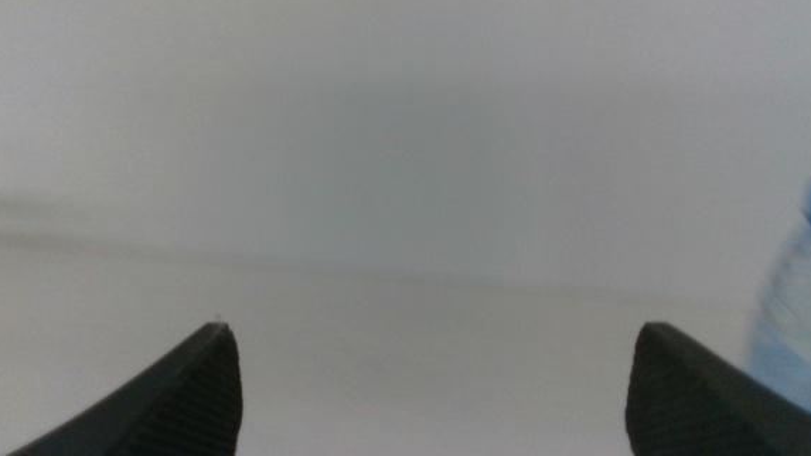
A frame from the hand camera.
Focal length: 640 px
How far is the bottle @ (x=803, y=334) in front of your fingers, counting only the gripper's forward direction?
About 6.9 in, forward only.
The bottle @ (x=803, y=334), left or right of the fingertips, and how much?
From here, 7.5 in to the right.
